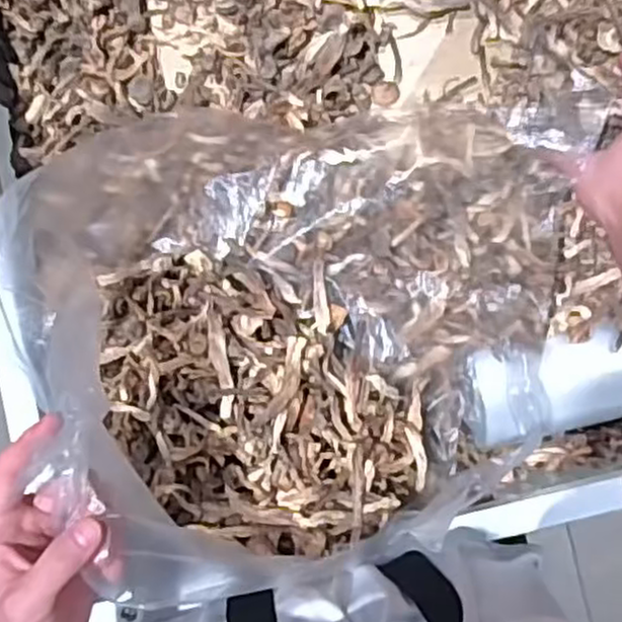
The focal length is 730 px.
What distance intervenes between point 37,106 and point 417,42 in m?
0.355

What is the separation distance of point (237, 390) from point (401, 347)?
0.139m

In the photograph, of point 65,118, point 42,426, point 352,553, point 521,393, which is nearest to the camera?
point 42,426

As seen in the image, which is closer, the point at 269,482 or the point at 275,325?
the point at 269,482

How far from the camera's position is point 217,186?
59.4cm

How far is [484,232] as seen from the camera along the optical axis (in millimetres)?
612

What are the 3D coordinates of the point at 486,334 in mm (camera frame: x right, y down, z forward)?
(145, 20, 611)

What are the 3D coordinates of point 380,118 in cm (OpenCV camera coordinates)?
(5.6, -15.7, 60.4)

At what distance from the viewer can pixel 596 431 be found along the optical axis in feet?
2.267

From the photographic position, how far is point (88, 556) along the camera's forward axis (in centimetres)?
36.9

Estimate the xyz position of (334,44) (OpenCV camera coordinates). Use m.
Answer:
(0.018, -0.212, 0.588)

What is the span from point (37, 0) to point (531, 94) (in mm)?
461

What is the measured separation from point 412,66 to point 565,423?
332mm

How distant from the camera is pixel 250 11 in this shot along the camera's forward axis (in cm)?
61.8

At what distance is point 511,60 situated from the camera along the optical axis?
0.606 meters

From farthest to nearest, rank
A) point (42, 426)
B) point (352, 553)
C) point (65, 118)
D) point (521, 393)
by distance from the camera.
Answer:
point (65, 118), point (521, 393), point (352, 553), point (42, 426)

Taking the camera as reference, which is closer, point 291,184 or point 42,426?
point 42,426

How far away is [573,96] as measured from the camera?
587 mm

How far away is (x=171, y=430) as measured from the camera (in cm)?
53.9

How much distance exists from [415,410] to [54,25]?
49.1 cm

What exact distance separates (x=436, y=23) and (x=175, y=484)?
416mm

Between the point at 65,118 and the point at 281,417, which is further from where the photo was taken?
the point at 65,118

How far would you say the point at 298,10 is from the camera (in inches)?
24.14
